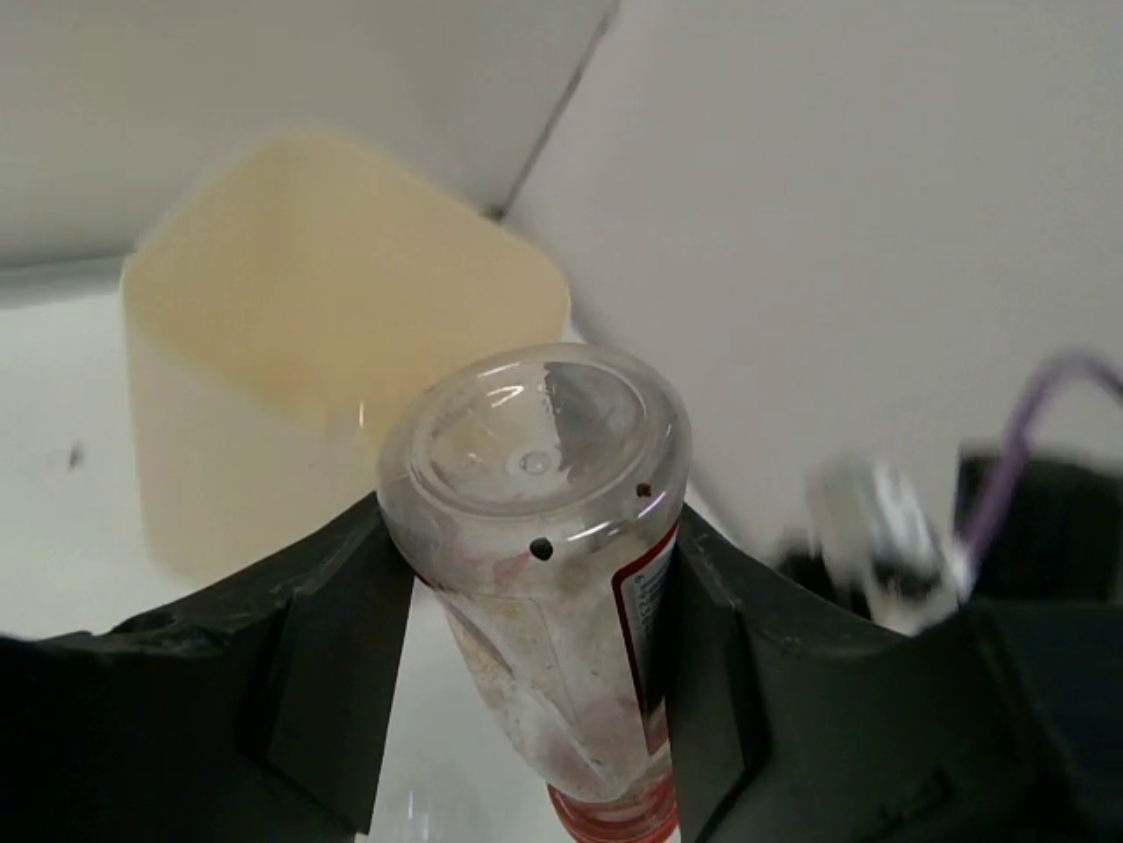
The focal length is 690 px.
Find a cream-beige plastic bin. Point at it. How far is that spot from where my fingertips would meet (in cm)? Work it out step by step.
Where the fingertips would meet: at (533, 505), depth ≈ 14.9 cm
Cream-beige plastic bin: at (318, 285), depth ≈ 47.5 cm
Ahead = object depth - fingertip depth = 47.5 - 14.9 = 32.6 cm
Right of the fingertips ≈ -16.2 cm
Down from the fingertips ≈ -11.5 cm
Straight-line distance = sqrt(ahead^2 + right^2 + down^2) = sqrt(32.6^2 + (-16.2)^2 + (-11.5)^2) = 38.2 cm
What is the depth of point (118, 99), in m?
0.488
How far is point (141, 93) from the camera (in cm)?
49.6
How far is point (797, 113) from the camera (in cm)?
60.7
